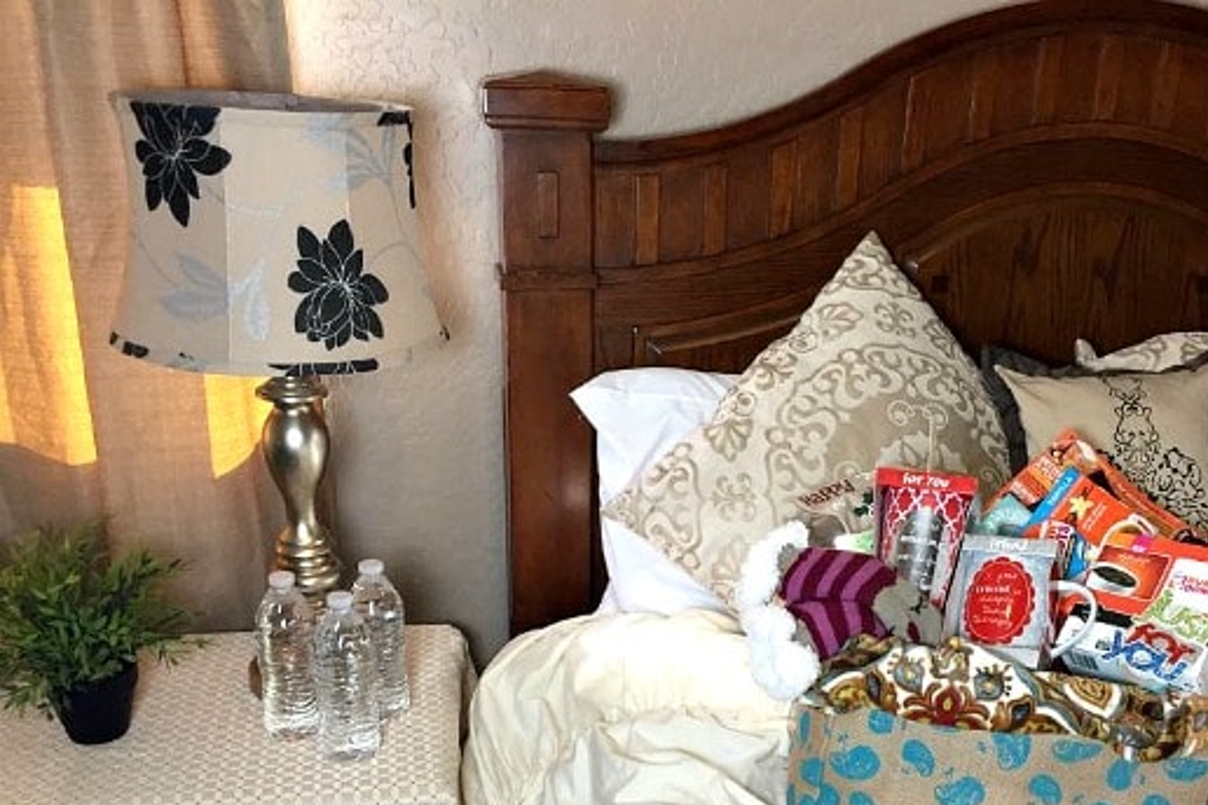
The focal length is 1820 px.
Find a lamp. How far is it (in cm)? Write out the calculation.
Pixel: (275, 267)
Opposite edges: (242, 94), (335, 586)
Size in the image = sqrt((335 - 242)^2 + (586 - 94)^2) = 501 px
Actual size ≈ 50.9 cm
Distance = focal length * actual size / size in the image = 1820 * 50.9 / 501 = 184.9 cm
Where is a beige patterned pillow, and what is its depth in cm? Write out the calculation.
Pixel: (818, 422)
Opposite edges: (640, 534), (953, 338)
Size in the image = sqrt((953 - 640)^2 + (534 - 338)^2) = 369 px
Actual size ≈ 42.7 cm
Distance = focal length * actual size / size in the image = 1820 * 42.7 / 369 = 210.6 cm
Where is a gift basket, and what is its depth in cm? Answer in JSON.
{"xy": [1014, 675], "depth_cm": 167.7}
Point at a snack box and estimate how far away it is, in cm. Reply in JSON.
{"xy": [1171, 616], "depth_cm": 174.5}
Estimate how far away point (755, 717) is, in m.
1.868
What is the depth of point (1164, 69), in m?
2.345
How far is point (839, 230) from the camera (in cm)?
229.1
